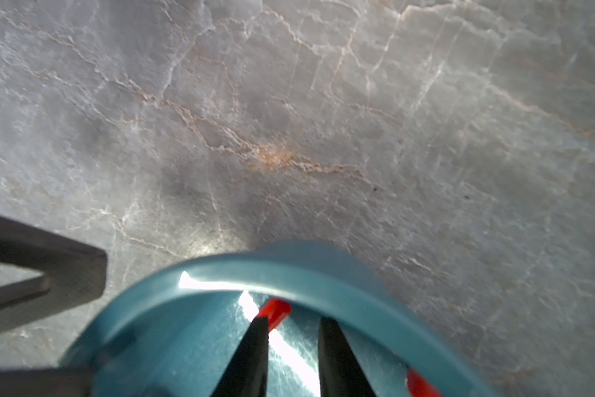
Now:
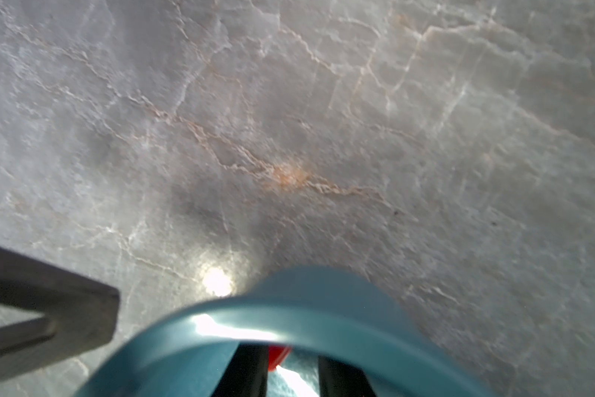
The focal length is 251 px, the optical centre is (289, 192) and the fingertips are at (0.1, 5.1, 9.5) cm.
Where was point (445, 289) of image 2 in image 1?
[421, 260]
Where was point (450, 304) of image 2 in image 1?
[425, 273]
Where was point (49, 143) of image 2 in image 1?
[40, 128]
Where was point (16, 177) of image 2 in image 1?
[9, 162]
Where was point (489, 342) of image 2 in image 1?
[460, 307]
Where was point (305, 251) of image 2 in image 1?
[290, 227]
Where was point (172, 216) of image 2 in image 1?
[162, 197]
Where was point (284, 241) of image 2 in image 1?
[271, 218]
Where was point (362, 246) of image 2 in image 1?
[344, 221]
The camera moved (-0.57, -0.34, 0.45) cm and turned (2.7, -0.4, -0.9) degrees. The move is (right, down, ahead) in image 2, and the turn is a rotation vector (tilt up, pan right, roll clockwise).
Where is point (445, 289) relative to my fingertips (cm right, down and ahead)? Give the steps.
In image 1: (421, 260)
Lens distortion: small
Corrected for the turn = (421, 260) rotated by (-2.7, 0.4, 0.9) degrees = (424, 275)
Parallax in x = 424 - 445 = -21 px
Pixels from centre = 424 - 289 = 135 px
Depth = (focal length × move right - pixels from centre × move ahead) / parallax = (251 × (-0.57) - 135 × 0.45) / (-21) = (-143.07 - 60.75) / (-21) = -203.82 / (-21) = 9.7 cm
Right of the camera ≈ 6.0 cm
Down from the camera ≈ 3.5 cm
From the fingertips = (right, down, depth) - fingertips = (6.0, 3.5, 9.7) - (0.1, 5.1, 9.5) = (5.9, -1.6, 0.2) cm
Is that point where the fingertips would close? no
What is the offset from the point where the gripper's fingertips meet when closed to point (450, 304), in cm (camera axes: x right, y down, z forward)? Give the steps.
In image 1: (425, 273)
Lens distortion: small
Corrected for the turn = (425, 273) rotated by (-2.7, 0.4, 0.9) degrees = (428, 289)
Parallax in x = 428 - 450 = -22 px
Pixels from centre = 428 - 289 = 139 px
Depth = (focal length × move right - pixels from centre × move ahead) / parallax = (251 × (-0.57) - 139 × 0.45) / (-22) = (-143.07 - 62.55) / (-22) = -205.62 / (-22) = 9.3 cm
Right of the camera ≈ 6.0 cm
Down from the camera ≈ 3.9 cm
From the fingertips = (right, down, depth) - fingertips = (6.0, 3.9, 9.3) - (0.1, 5.1, 9.5) = (5.9, -1.2, -0.2) cm
Is that point where the fingertips would close? no
